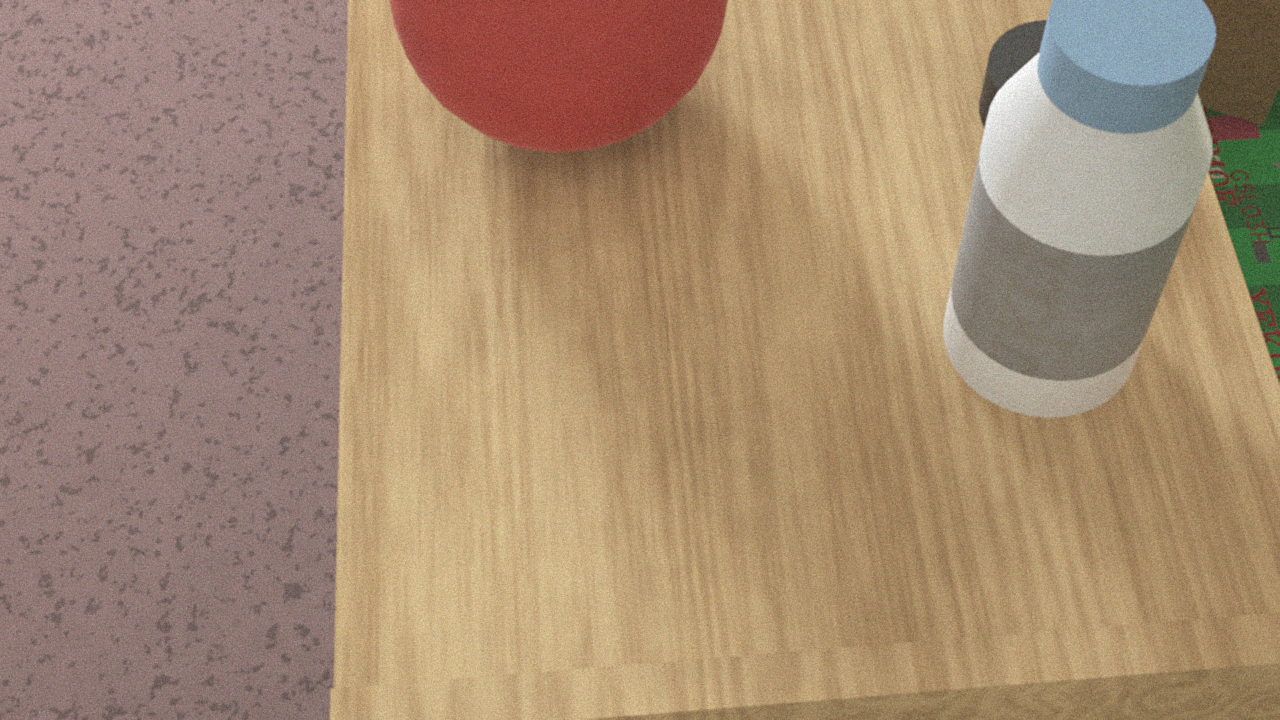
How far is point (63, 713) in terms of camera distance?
137.8 centimetres

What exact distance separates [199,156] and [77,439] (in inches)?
12.76

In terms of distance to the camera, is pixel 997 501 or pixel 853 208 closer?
pixel 997 501

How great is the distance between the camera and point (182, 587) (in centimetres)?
143.7

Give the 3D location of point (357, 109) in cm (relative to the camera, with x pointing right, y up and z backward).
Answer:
(-7.2, 6.4, -44.7)

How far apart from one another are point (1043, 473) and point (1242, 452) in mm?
44

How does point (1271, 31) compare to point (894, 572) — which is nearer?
point (894, 572)

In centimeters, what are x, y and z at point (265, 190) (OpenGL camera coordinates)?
(-35.6, 16.1, -166.9)

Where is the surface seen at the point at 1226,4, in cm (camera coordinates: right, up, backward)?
(25.0, 15.1, -74.8)

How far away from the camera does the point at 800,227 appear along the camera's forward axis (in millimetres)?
423

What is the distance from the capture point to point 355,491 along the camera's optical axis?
0.385 meters

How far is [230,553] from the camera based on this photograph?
1454 millimetres

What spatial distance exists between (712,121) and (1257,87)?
0.424 metres

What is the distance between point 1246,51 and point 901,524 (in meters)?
0.469

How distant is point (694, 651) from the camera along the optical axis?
0.362m

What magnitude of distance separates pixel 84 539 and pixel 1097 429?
1221 mm

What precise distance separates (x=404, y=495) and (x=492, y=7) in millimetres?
108

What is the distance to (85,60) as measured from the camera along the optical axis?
5.802ft

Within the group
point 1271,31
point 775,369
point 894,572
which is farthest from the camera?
point 1271,31

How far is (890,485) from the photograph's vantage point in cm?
38.3

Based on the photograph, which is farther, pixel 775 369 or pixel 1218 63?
pixel 1218 63

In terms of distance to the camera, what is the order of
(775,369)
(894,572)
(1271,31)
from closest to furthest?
(894,572) < (775,369) < (1271,31)

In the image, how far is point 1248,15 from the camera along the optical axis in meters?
0.748
